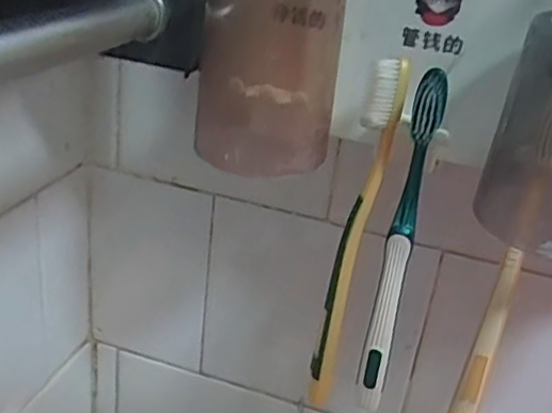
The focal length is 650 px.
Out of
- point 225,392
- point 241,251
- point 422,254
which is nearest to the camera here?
point 422,254

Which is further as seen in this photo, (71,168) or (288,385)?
(288,385)

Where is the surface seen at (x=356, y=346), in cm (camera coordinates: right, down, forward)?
(5.6, 9.8, 45.7)

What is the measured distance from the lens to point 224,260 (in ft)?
1.527

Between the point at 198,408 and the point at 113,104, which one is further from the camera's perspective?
the point at 198,408

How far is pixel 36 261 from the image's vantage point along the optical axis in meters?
0.431

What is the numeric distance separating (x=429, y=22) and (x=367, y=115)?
4.8 centimetres

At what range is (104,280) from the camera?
0.505 meters

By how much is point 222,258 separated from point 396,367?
0.141 meters

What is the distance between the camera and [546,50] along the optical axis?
0.249 metres

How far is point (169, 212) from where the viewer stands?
487 mm

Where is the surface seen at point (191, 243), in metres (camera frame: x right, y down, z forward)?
(-0.065, 0.029, 0.499)

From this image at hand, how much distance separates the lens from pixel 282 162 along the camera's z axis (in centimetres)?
27.1

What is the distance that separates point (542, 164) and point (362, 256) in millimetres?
179

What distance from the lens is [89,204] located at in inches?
18.65

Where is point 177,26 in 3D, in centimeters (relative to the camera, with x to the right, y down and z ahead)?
(-4.5, -8.3, 29.8)

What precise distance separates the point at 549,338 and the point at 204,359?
245 mm

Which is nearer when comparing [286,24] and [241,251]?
[286,24]

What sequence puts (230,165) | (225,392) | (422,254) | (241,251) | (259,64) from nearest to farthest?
(230,165) → (259,64) → (422,254) → (241,251) → (225,392)

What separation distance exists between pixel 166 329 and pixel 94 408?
106 millimetres

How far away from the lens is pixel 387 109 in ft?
0.904

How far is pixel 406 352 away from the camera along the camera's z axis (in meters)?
0.436

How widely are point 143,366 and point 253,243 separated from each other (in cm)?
15.3
